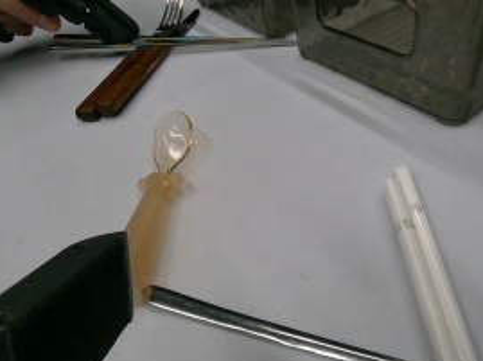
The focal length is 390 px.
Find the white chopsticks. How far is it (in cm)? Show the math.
Location: (431, 277)
Endpoints: (420, 309), (455, 297)
Size in pixels = sqrt((455 - 420)^2 + (309 - 297)^2) = 37 px
True size ≈ 1.4 cm
Distance = focal length * true size / size in pixels = 390 * 1.4 / 37 = 14.8 cm
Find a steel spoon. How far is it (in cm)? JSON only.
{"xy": [293, 338], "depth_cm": 15.2}
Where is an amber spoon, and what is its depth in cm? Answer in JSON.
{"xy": [158, 193], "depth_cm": 21.1}
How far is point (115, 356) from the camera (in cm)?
16.0
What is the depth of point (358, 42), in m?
0.247
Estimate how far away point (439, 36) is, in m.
0.199
